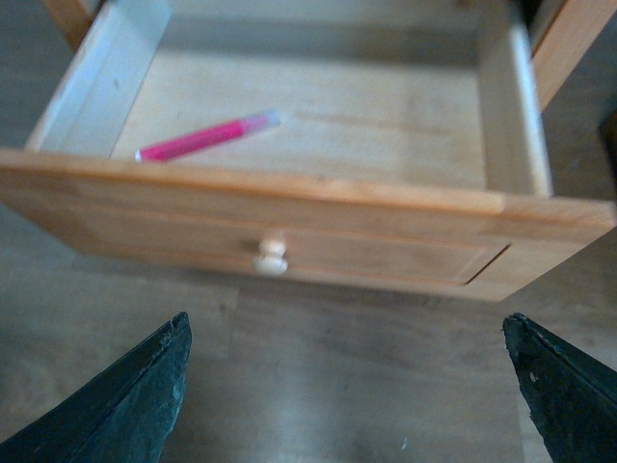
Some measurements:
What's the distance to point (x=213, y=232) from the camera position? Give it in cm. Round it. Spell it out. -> Twenty-six centimetres.
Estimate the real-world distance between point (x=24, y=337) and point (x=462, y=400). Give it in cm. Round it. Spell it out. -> Sixty-four centimetres.
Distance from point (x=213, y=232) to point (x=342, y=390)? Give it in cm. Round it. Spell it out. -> Thirty-six centimetres.
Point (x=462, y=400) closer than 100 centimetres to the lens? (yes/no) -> Yes.
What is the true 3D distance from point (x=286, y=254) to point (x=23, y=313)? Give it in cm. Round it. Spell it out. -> Fifty-four centimetres.
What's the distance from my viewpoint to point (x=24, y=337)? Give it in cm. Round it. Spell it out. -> Fifty-seven centimetres.
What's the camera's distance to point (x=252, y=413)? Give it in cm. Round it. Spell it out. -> Fifty-two centimetres.
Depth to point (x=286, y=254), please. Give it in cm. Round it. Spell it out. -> Twenty-eight centimetres.
